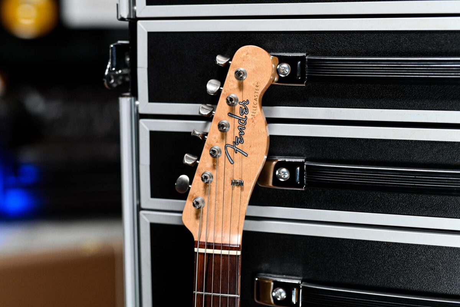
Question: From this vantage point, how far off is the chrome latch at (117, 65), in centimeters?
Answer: 67.8 cm

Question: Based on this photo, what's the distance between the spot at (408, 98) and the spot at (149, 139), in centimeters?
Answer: 24.9 cm

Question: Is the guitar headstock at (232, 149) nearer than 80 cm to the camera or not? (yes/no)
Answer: Yes

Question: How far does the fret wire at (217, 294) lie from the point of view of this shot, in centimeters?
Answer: 63.5 cm

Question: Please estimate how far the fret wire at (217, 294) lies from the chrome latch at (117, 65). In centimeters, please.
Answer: 24.7 cm

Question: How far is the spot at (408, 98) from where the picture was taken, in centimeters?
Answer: 60.4 cm

